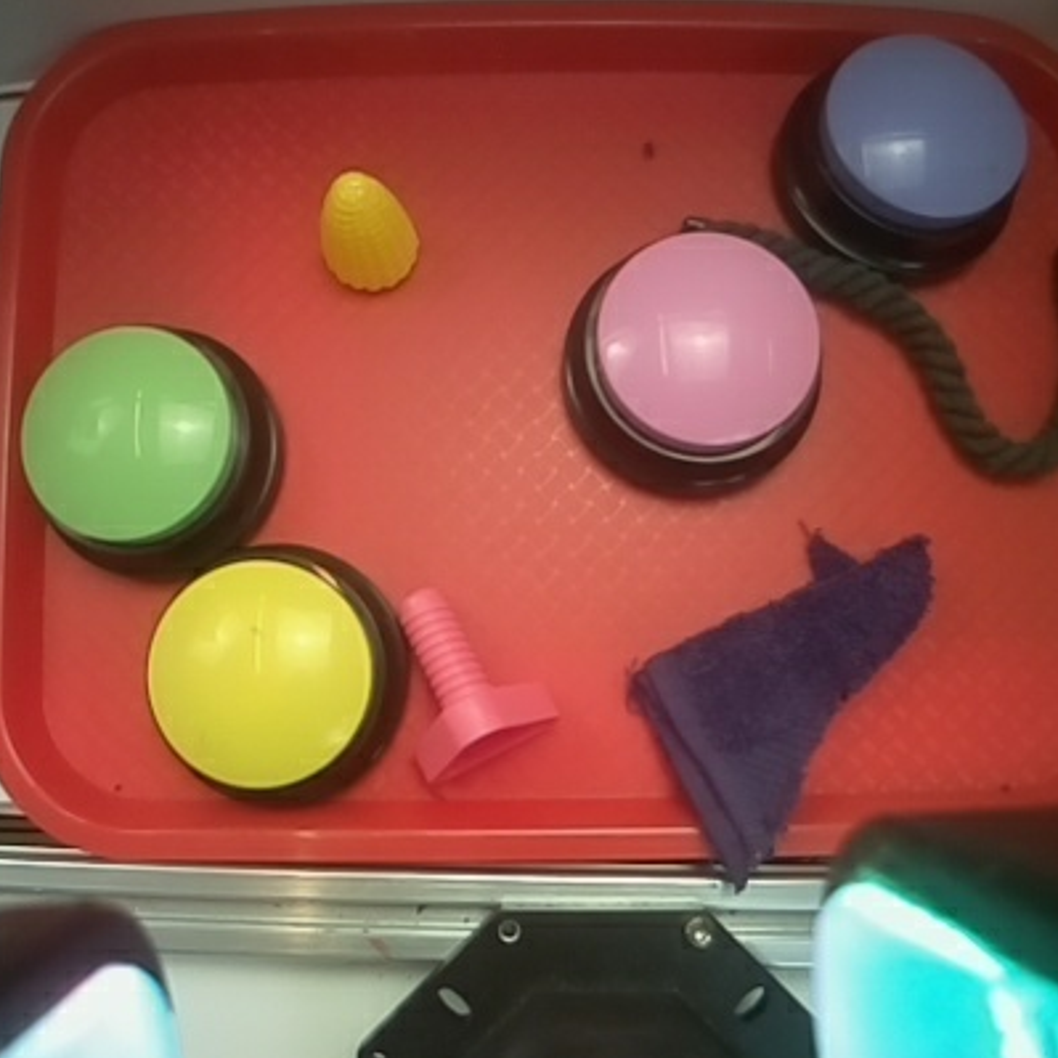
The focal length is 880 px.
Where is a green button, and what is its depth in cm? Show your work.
Pixel: (133, 425)
Edges: (131, 327), (131, 544)
Apparent span = 544 − 327 = 217 px
Actual span ≈ 7.0 cm
Depth = focal length × actual span / apparent span = 880 × 7.0 / 217 = 28.4 cm
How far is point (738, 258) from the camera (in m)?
0.271
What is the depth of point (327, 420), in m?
0.300
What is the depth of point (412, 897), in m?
0.289
